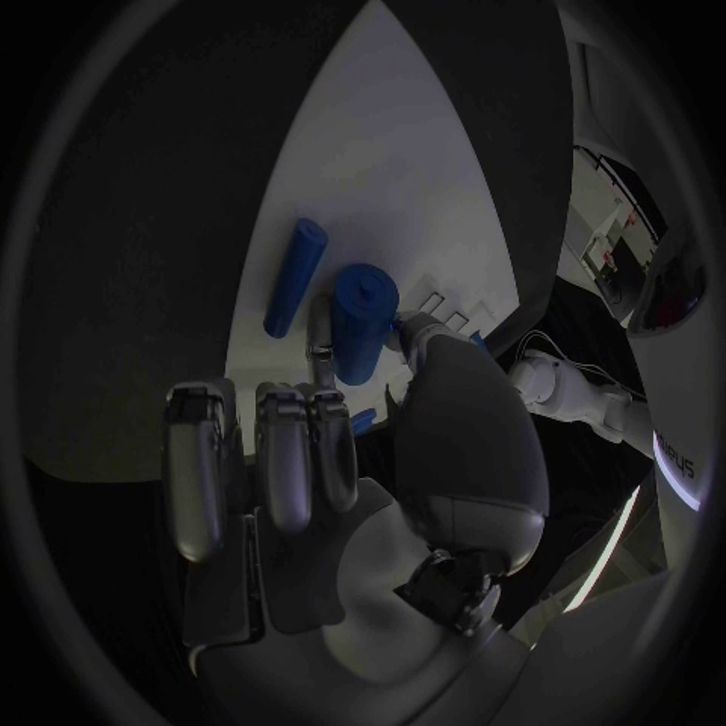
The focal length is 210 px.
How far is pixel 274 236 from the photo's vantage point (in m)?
0.077

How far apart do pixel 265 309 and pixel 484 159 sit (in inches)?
5.61

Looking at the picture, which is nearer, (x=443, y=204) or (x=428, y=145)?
(x=428, y=145)

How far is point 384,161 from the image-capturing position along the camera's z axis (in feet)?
0.228

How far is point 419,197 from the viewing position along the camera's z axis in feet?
0.291

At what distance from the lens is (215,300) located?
87mm

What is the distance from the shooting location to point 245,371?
13.4 cm

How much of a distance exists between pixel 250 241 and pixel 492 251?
185 mm

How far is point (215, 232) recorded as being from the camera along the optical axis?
0.212 ft

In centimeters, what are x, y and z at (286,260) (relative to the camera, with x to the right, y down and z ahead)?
(-3.0, -3.5, 8.0)

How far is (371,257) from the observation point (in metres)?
0.108

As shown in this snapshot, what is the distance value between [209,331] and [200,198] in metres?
0.064

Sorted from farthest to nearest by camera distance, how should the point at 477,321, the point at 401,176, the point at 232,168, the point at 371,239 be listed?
the point at 477,321 > the point at 371,239 > the point at 401,176 > the point at 232,168

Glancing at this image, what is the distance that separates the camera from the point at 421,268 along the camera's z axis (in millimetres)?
131

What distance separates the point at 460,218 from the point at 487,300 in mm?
143

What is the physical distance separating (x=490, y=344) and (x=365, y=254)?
0.423 metres

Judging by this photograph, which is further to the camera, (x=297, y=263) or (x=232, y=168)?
(x=297, y=263)

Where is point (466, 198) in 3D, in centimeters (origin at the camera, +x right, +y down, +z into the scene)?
(6.6, -7.9, 9.8)

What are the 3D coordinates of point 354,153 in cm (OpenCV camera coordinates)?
(-0.1, -6.6, 6.4)

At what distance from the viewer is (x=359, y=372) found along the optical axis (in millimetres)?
129

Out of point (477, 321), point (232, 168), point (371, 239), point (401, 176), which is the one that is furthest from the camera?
point (477, 321)

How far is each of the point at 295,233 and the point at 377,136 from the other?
0.045 metres

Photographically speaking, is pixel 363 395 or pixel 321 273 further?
pixel 363 395
